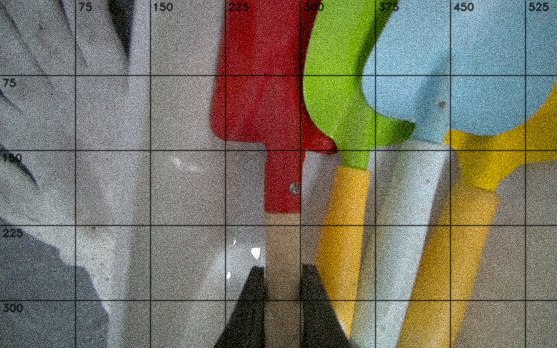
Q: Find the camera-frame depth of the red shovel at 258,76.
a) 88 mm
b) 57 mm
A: a
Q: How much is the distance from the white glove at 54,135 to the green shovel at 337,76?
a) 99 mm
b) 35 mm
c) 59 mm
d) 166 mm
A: d
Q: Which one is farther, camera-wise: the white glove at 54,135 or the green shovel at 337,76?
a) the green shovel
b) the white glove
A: b
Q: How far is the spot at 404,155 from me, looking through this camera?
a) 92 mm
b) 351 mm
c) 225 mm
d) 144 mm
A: a
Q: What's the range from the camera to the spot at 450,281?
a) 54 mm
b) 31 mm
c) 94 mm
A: c
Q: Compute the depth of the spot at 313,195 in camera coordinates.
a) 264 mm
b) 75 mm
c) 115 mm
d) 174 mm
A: c
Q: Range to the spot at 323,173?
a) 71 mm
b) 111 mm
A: b
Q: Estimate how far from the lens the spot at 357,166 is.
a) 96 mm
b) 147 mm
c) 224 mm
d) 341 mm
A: a
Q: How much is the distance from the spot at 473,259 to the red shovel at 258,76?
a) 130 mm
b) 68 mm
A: a
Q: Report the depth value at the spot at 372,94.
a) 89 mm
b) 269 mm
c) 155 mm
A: a
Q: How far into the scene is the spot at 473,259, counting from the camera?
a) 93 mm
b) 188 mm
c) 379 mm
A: a
